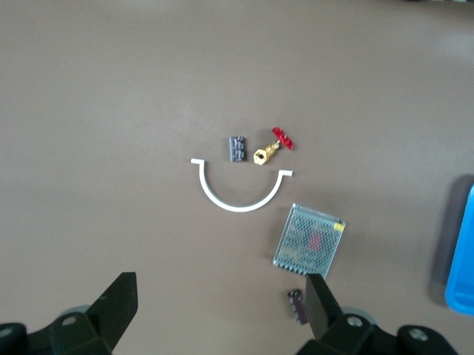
1. Please estimate how far the white bracket lies ahead of the gripper tips along its pointing axis. Write numbers in words.
thirty-nine centimetres
2. If I want the jaws centered on the white bracket vertically in the wrist view, how far up or down do I go? Write numbers in words.
four centimetres up
3. I need to line up with the white bracket. How far sideways? Write numbers in words.
nine centimetres to the right
